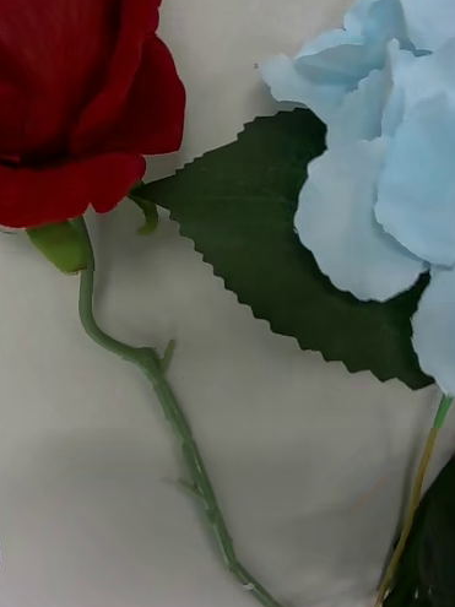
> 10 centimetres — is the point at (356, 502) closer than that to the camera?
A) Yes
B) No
B
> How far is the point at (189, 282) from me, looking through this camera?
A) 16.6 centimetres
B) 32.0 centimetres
A
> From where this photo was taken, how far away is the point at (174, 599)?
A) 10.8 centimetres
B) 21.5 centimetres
B
